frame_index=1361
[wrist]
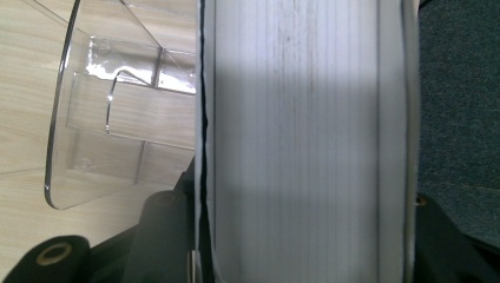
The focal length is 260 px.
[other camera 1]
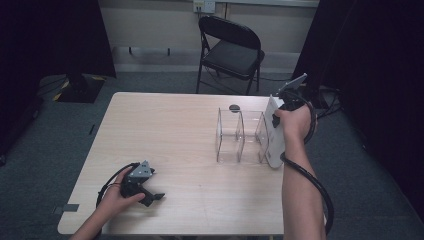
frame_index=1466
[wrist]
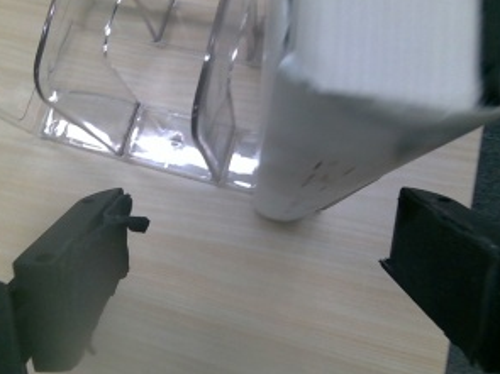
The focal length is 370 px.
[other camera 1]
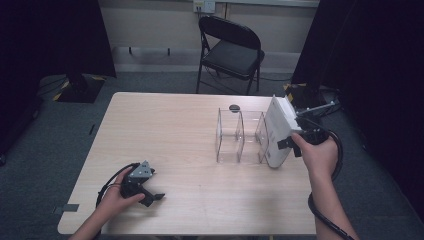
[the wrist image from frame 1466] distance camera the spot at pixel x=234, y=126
28 cm
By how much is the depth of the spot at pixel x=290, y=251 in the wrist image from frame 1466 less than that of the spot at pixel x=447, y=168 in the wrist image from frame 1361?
71 cm
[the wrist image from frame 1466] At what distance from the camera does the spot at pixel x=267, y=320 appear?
26 cm
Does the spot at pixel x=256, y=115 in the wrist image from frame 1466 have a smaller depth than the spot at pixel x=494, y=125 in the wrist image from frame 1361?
yep
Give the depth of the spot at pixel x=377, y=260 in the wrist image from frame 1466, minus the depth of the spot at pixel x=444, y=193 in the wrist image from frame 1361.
-71 cm
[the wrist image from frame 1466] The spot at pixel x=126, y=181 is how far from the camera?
28 cm
